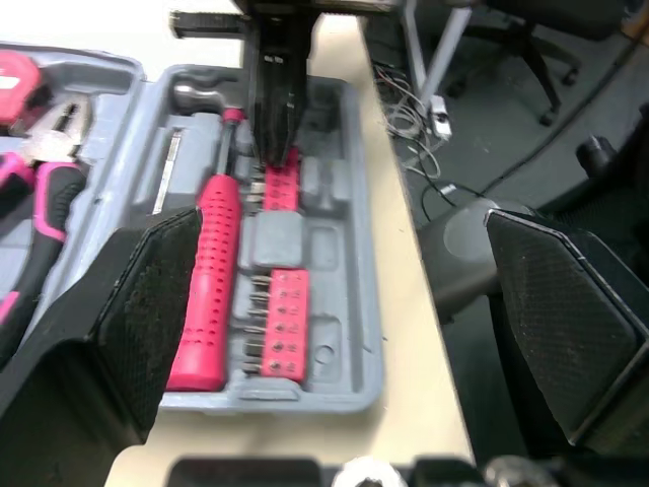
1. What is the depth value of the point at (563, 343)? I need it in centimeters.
6.9 cm
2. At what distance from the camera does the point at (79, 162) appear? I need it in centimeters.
19.5 cm
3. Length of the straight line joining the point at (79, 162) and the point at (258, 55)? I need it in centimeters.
10.3 cm
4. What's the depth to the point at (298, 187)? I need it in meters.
0.209 m
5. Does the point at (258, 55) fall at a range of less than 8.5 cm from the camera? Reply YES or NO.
NO
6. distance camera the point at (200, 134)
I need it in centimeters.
21.2 cm
